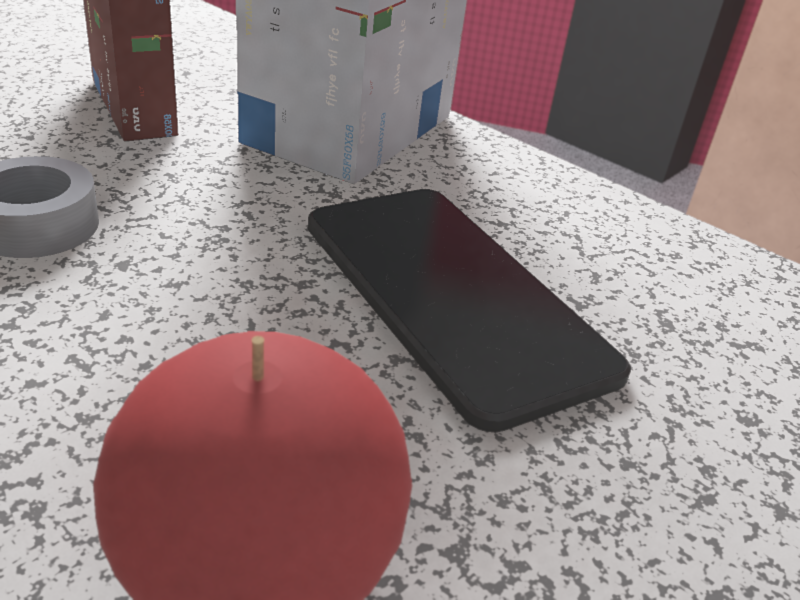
The phone at (467, 309) has a depth from the camera of 299 millimeters.
The picture puts pixel (122, 230) at a depth of 333 millimeters.
In this photo, of pixel (416, 109) and pixel (420, 208), the more distant one is pixel (416, 109).
Comparing pixel (511, 216) with pixel (227, 521), the nearer to the camera is pixel (227, 521).
Judging by eye, pixel (616, 427) is 268 millimeters from the camera.
The picture puts pixel (536, 193) at a depth of 399 millimeters.
The 3D distance between pixel (536, 193) and the phone at (467, 309) comes to 122 millimeters.
